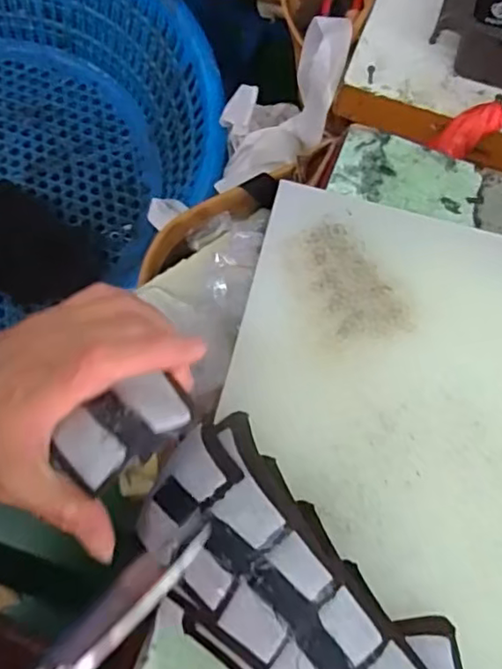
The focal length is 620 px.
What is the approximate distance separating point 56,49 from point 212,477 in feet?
2.147

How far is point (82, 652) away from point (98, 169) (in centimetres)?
57.8

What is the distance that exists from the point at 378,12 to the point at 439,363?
0.286 metres

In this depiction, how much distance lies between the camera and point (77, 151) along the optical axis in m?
0.710

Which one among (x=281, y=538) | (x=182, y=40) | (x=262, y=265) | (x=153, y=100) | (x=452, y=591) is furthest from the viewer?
(x=153, y=100)

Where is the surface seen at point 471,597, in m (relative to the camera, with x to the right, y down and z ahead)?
(0.107, 0.127, 0.304)

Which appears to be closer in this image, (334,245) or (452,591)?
(452,591)

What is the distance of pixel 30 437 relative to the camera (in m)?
0.258

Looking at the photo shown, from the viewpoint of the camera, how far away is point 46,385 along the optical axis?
0.249 meters

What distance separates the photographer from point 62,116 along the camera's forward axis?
72.8 cm

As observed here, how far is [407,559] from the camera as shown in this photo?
309 mm

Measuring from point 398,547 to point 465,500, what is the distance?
0.143 ft

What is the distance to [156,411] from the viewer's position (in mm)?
260

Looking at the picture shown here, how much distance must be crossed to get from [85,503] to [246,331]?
12.3 cm

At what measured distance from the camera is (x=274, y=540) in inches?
10.31

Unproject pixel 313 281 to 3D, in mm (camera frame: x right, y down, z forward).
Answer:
(36, -31, 351)

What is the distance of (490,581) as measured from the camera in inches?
12.12

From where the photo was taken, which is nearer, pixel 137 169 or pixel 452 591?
pixel 452 591

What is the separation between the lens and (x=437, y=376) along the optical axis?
1.105 feet

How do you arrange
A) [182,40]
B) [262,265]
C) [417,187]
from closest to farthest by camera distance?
1. [262,265]
2. [417,187]
3. [182,40]

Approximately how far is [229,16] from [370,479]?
126.8 cm

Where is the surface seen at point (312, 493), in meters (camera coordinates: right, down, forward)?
(0.031, 0.079, 0.315)
